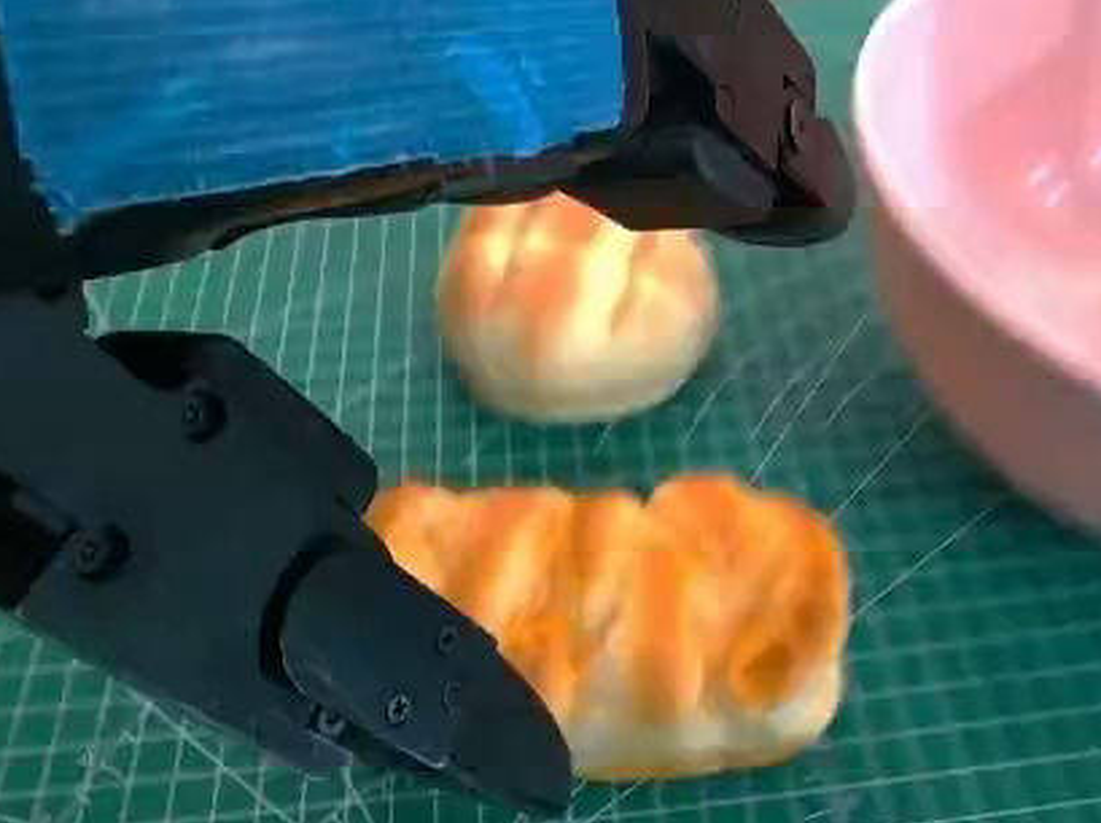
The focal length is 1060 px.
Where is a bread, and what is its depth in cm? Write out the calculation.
Pixel: (677, 622)
Opposite edges: (607, 494), (618, 779)
Span in the image = √((618 − 607)² + (779 − 494)²) = 285 px
True span ≈ 5.9 cm
Depth = focal length × true span / span in the image = 1060 × 5.9 / 285 = 21.9 cm
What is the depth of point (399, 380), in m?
0.31
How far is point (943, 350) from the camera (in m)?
0.22
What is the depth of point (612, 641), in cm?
20.9
